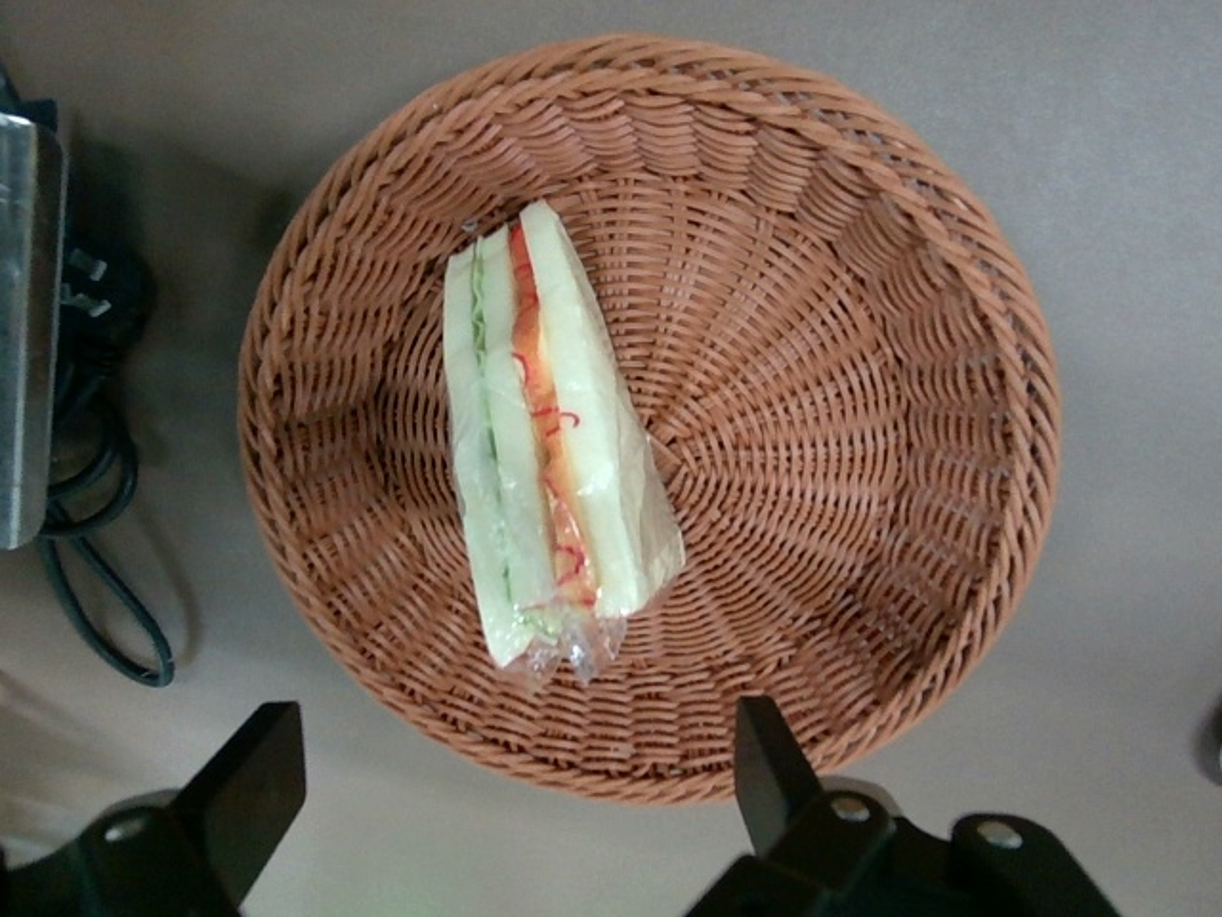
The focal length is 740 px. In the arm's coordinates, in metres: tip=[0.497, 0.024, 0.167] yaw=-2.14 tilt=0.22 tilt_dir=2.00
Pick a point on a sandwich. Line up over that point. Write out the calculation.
Sandwich: pixel (545, 449)
Where the gripper would land: (587, 613)
Gap right in the picture ~ -0.016 m
Gap up in the picture ~ 0.036 m
Picture right, in the arm's axes = (cos(yaw), sin(yaw)) = (cos(-2.14), sin(-2.14)) = (-0.539, -0.842)
Picture up, in the arm's axes = (-sin(yaw), cos(yaw)) = (0.842, -0.539)
Move = gap right * picture right + gap up * picture up = -0.016 * (-0.539, -0.842) + 0.036 * (0.842, -0.539) = (0.039, -0.006) m
Target = tip + move = (0.497, 0.024) + (0.039, -0.006) = (0.536, 0.018) m
Distance to move = sqrt(0.039**2 + (-0.006)**2) = 0.039 m
Lined up to begin with (within 0.02 m)? 0.039 >= 0.02, so no
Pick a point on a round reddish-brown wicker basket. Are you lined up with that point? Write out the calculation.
Round reddish-brown wicker basket: pixel (841, 384)
Where the gripper would land: (587, 613)
Gap right in the picture ~ 0.081 m
Gap up in the picture ~ 0.038 m
Picture right, in the arm's axes = (cos(yaw), sin(yaw)) = (cos(-2.14), sin(-2.14)) = (-0.539, -0.842)
Picture up, in the arm's axes = (-sin(yaw), cos(yaw)) = (0.842, -0.539)
Move = gap right * picture right + gap up * picture up = 0.081 * (-0.539, -0.842) + 0.038 * (0.842, -0.539) = (-0.012, -0.089) m
Target = tip + move = (0.497, 0.024) + (-0.012, -0.089) = (0.485, -0.065) m
Distance to move = sqrt((-0.012)**2 + (-0.089)**2) = 0.090 m
Lined up (within 0.02 m)? 0.090 >= 0.02, so no
